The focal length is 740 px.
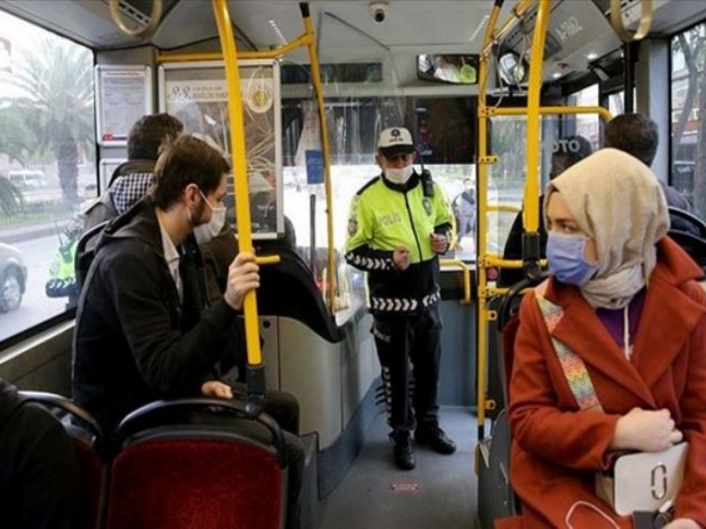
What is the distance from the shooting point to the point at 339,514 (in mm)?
3292

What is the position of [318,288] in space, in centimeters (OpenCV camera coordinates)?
(-17, 11, 351)

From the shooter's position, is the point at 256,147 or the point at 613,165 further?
the point at 256,147

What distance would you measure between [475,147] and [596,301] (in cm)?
323

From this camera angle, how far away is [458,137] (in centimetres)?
477

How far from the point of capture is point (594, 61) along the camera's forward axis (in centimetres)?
411

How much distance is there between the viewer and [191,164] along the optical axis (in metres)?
2.10

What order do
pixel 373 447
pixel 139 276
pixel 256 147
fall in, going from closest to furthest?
pixel 139 276, pixel 256 147, pixel 373 447

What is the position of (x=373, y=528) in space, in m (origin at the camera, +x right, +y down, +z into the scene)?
(0.09, 1.13, 3.15)

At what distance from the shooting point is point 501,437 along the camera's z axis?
2371 millimetres

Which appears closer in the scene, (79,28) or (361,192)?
(79,28)

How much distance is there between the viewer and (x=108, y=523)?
71.1 inches

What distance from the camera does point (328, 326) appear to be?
3.43m

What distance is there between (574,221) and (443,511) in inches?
81.1

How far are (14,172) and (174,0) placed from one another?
1.05 m

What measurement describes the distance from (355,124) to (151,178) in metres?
1.95

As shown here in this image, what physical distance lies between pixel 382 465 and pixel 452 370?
1065mm

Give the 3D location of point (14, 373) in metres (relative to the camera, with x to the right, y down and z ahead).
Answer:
(-1.18, 0.38, 2.54)

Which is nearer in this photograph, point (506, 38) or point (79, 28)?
point (79, 28)

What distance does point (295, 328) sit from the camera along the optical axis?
335cm

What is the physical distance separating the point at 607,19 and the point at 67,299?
262 cm

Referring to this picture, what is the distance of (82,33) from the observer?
10.1 ft

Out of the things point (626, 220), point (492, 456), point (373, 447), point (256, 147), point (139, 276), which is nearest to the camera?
point (626, 220)
